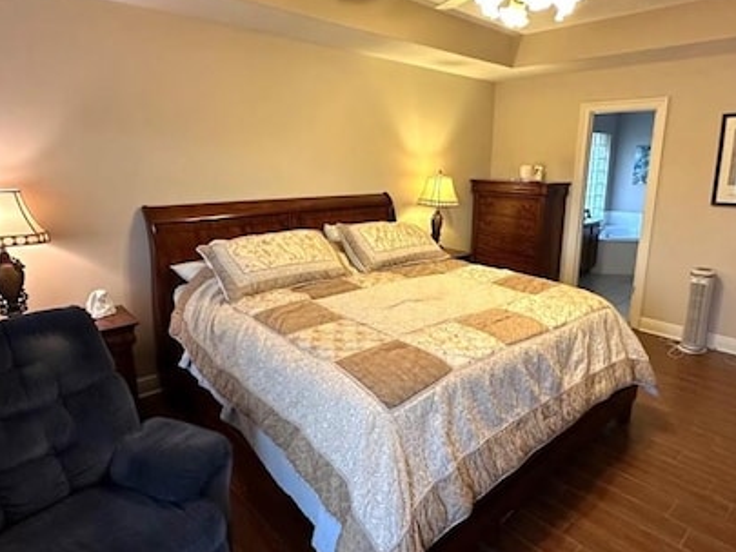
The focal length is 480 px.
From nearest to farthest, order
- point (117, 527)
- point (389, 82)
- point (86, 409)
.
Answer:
point (117, 527) < point (86, 409) < point (389, 82)

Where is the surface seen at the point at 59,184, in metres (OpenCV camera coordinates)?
(-1.64, -0.50, 2.69)

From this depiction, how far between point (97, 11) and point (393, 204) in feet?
8.17

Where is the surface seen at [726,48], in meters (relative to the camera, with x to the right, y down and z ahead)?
(2.66, -1.69, 3.27)

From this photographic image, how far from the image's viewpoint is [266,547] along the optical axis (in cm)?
198

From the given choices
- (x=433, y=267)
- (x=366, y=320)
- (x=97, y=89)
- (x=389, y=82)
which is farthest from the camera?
(x=389, y=82)

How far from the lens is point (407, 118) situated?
4.26 metres

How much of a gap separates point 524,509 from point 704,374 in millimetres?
2218

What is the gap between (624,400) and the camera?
262 cm

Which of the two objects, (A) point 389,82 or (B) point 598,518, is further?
(A) point 389,82

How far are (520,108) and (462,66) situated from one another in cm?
99

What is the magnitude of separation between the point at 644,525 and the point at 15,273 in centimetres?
306

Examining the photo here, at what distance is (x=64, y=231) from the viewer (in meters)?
2.75

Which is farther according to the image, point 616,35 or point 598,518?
point 616,35

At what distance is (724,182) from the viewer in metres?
3.61

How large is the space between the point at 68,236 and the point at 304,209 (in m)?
1.49

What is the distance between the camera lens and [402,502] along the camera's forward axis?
146 centimetres

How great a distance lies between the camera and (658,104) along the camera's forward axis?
384cm

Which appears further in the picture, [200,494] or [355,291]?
[355,291]

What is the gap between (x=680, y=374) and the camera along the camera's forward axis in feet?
11.2

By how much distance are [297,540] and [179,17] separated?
114 inches

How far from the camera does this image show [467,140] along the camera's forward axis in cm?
488

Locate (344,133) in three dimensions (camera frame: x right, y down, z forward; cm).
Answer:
(-17, -116, 384)
